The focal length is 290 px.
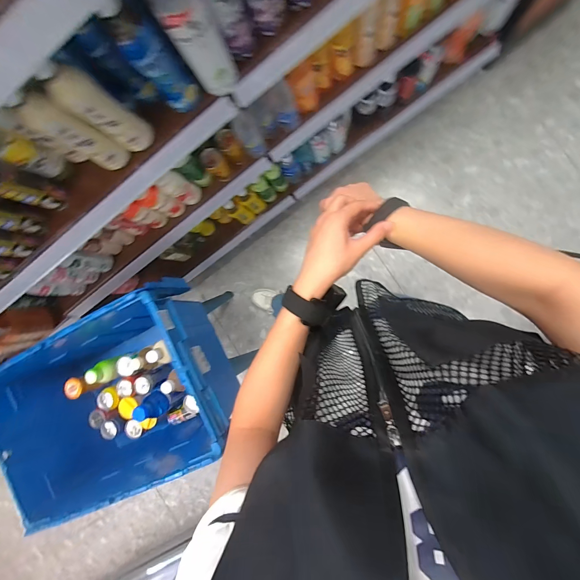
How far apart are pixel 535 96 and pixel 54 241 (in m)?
1.67

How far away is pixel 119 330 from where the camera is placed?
3.097ft

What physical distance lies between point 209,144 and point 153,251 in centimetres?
44.7

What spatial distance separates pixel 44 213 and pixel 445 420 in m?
0.81

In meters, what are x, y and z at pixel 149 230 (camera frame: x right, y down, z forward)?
(-0.452, -0.192, 0.925)

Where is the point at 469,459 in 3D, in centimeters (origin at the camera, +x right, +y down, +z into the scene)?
(10.6, 10.0, 16.9)

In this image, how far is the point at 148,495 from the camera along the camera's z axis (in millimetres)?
1450

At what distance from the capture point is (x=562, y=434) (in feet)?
0.49

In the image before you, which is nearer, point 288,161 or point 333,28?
point 333,28

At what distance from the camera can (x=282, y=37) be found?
0.55 m

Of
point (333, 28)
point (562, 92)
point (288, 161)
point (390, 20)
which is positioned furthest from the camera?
point (562, 92)

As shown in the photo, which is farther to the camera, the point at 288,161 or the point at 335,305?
the point at 288,161

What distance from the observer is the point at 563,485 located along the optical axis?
135mm

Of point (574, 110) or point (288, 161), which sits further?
point (574, 110)

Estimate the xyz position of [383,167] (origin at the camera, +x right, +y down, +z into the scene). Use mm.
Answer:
(404, -530, 1244)

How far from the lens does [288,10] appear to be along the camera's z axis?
20.22 inches

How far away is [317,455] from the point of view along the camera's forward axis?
190 millimetres

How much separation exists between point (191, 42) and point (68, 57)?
0.19 metres

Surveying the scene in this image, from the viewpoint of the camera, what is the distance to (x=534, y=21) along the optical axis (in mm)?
985

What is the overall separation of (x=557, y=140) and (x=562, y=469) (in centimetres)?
146.9

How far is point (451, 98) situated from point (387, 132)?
0.29 meters

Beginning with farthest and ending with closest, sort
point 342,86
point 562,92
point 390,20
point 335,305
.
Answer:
point 562,92
point 342,86
point 390,20
point 335,305

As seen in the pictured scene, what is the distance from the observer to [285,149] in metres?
0.88
